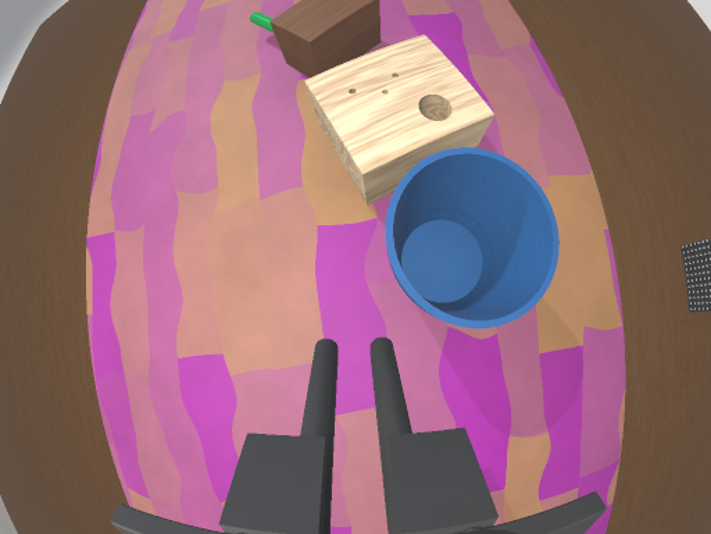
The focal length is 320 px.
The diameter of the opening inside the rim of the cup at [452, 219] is 3.3 inches.
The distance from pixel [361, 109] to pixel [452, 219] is 4.2 inches.
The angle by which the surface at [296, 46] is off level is 90°.
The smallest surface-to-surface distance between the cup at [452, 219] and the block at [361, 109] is 0.9 inches.
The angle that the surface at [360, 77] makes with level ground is 0°.
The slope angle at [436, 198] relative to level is 83°.
